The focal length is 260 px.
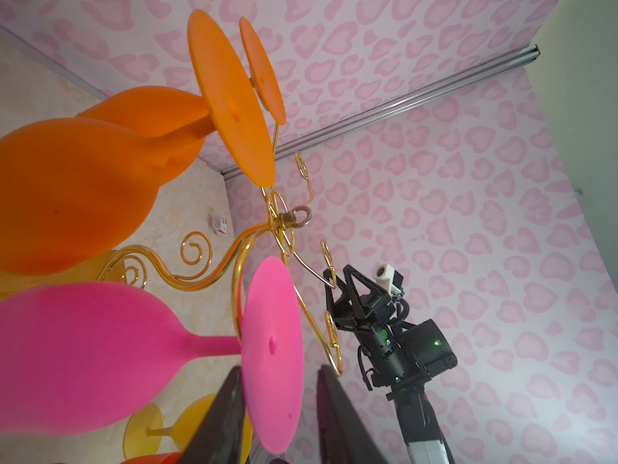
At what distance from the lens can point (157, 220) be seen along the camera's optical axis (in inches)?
20.01

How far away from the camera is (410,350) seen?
1.486ft

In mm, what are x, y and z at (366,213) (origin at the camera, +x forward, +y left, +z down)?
(836, -174, -55)

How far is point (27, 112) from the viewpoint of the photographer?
31.3cm

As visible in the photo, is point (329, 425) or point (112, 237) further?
point (112, 237)

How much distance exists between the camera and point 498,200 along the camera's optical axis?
776mm

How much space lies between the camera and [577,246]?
73.9 centimetres

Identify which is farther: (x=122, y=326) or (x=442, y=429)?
(x=442, y=429)

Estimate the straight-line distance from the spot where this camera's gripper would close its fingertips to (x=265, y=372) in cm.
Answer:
1.5

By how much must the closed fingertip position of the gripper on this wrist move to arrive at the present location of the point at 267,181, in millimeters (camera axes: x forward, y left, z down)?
(39, 10, -75)

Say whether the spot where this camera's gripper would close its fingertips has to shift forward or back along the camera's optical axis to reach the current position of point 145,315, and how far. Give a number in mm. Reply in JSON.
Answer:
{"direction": "forward", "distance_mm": 38}

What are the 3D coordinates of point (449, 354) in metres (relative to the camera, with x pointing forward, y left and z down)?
(0.443, -0.220, 0.184)

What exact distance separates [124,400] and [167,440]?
1.315 feet

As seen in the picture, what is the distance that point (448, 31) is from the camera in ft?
2.075

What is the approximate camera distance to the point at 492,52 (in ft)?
2.466

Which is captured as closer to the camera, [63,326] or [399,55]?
[63,326]

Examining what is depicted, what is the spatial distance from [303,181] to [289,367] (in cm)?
78.2

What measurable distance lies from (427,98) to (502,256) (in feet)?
1.522

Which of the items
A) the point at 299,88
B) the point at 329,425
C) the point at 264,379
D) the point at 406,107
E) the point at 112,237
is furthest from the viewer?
the point at 406,107

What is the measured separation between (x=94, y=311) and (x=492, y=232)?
89.1 cm

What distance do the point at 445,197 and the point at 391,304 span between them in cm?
47.8

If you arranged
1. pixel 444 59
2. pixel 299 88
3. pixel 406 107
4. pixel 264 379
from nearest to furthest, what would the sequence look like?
pixel 264 379, pixel 299 88, pixel 444 59, pixel 406 107

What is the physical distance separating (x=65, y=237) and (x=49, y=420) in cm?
8.8

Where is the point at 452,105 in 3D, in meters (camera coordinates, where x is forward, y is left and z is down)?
(0.811, -0.413, -0.346)

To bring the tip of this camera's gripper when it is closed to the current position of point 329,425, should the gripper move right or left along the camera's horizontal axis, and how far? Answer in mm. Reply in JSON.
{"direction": "right", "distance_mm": 17}

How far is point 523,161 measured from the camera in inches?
30.38

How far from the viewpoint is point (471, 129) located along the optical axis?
79.9 centimetres
